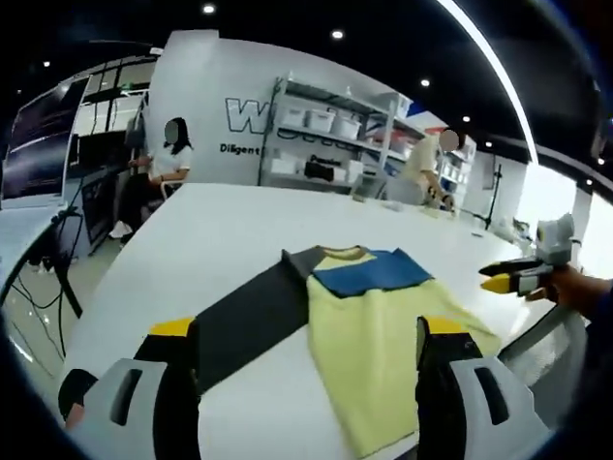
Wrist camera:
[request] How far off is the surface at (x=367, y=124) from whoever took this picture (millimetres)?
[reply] About 2905 millimeters.
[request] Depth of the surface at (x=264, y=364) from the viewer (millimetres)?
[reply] About 194 millimeters.
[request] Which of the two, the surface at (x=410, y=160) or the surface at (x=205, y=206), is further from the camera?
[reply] The surface at (x=410, y=160).
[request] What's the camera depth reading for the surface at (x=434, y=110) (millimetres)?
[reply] About 3200 millimeters.
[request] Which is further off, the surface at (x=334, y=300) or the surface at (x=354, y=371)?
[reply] The surface at (x=334, y=300).
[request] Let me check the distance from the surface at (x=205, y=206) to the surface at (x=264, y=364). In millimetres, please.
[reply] About 601 millimeters.
